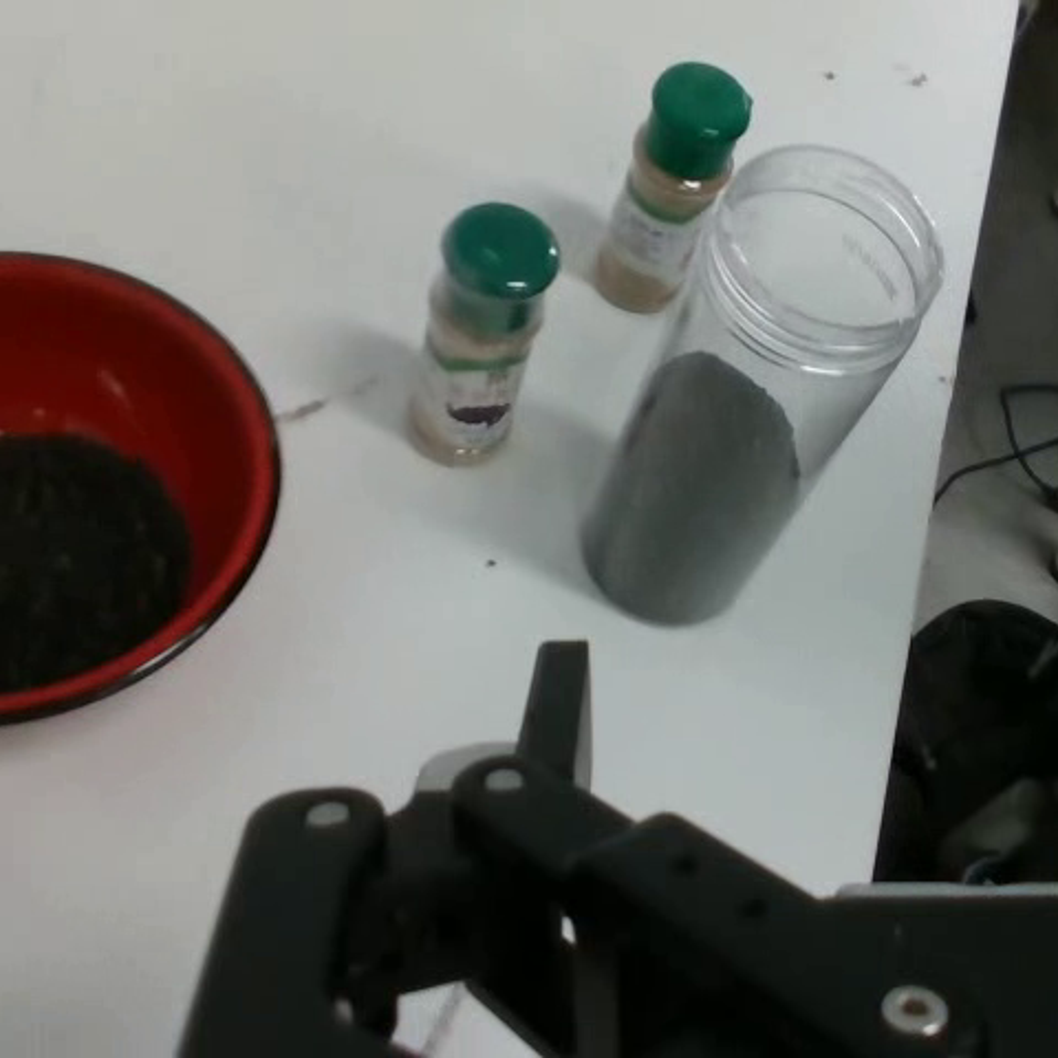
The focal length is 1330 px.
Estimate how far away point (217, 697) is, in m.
0.43
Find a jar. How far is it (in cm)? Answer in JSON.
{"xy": [821, 265], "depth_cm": 34.4}
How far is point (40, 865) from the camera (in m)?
0.39
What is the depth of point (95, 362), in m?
0.44
